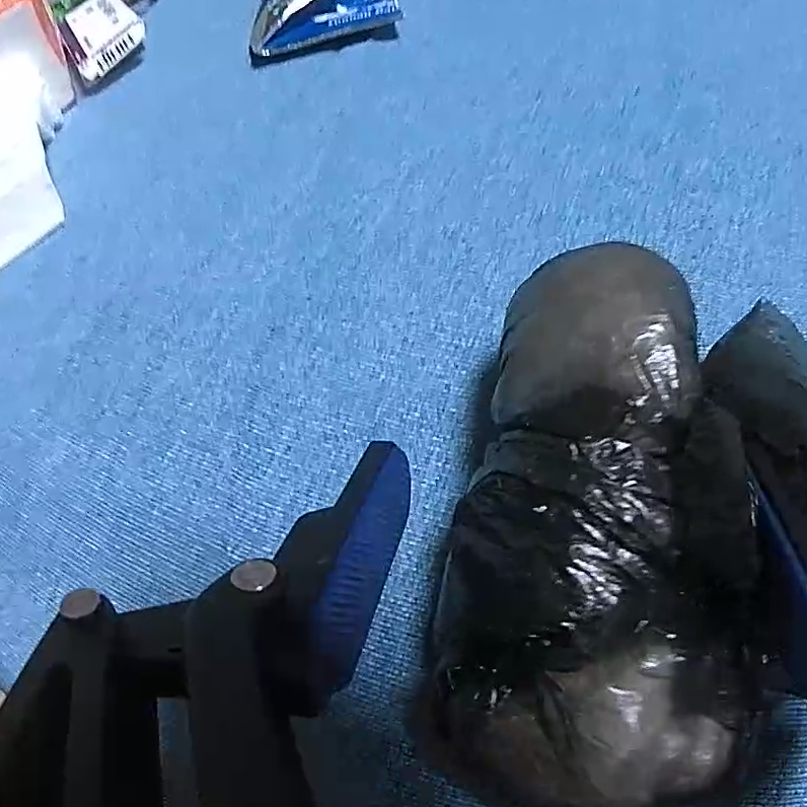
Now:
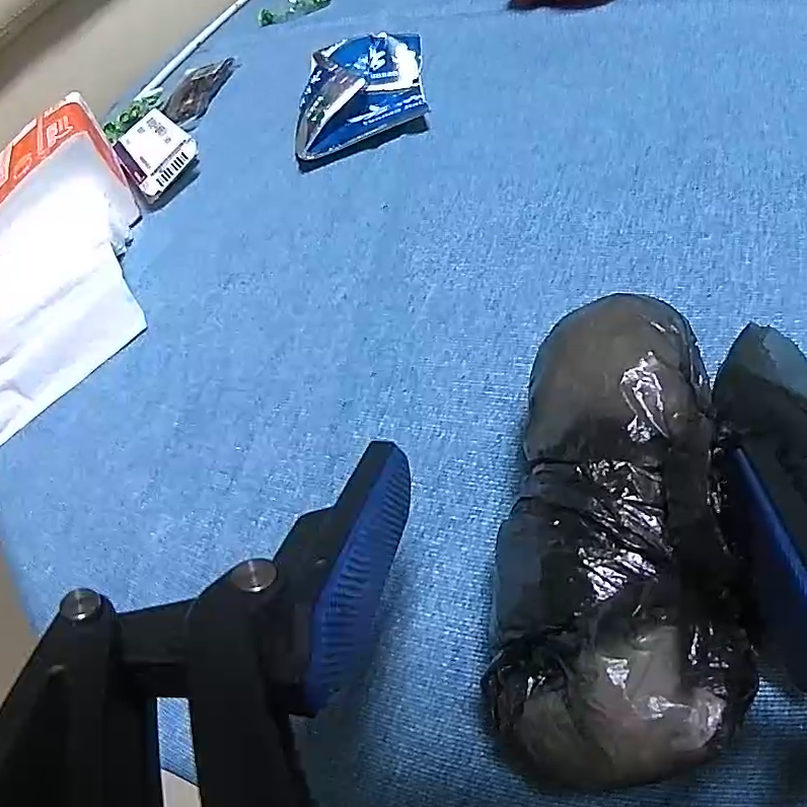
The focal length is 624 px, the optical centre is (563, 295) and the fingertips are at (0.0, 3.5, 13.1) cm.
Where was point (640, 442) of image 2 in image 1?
[649, 423]
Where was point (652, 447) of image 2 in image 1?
[661, 430]
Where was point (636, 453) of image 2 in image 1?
[639, 434]
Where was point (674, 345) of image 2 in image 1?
[683, 310]
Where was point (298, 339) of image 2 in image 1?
[228, 249]
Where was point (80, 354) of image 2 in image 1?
out of view
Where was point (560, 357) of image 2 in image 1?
[549, 309]
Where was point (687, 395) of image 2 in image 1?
[697, 372]
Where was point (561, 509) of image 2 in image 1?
[549, 493]
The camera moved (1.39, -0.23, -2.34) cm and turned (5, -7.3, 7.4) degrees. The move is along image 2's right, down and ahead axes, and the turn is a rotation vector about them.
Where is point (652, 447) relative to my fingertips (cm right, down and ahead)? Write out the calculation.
Match in image 1: (661, 430)
Lens distortion: small
Corrected for the turn = (661, 430) rotated by (-5, 7.3, -7.4) degrees = (769, 473)
Shift in x = 769 - 652 = 117 px
Pixels from centre = 769 - 563 = 206 px
Depth = (focal length · move right - pixels from centre · move ahead) / shift = (624 · 1.39 - 206 · (-2.34)) / 117 = (867.36 - (-482.04)) / 117 = 1349.4 / 117 = 11.5 cm
Right of the camera = (x - centre x) · depth / focal length = (652 - 563) · 11.5 / 624 = 1.6 cm
Down from the camera = (y - centre y) · depth / focal length = (447 - 295) · 11.5 / 624 = 2.8 cm
Offset = (right, down, depth) - fingertips = (1.6, 2.8, 11.5) - (0.0, 3.5, 13.1) = (1.6, -0.7, -1.6) cm
Between the fingers? yes
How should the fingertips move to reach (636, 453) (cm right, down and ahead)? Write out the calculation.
Match in image 1: (639, 434)
Lens distortion: small
Corrected for the turn = (639, 434) rotated by (-5, 7.3, -7.4) degrees = (746, 480)
Shift in x = 746 - 636 = 110 px
Pixels from centre = 746 - 563 = 183 px
Depth = (focal length · move right - pixels from centre · move ahead) / shift = (624 · 1.39 - 183 · (-2.34)) / 110 = (867.36 - (-428.22)) / 110 = 1295.58 / 110 = 11.8 cm
Right of the camera = (x - centre x) · depth / focal length = (636 - 563) · 11.8 / 624 = 1.4 cm
Down from the camera = (y - centre y) · depth / focal length = (453 - 295) · 11.8 / 624 = 3.0 cm
Offset = (right, down, depth) - fingertips = (1.4, 3.0, 11.8) - (0.0, 3.5, 13.1) = (1.4, -0.5, -1.3) cm
Between the fingers? yes
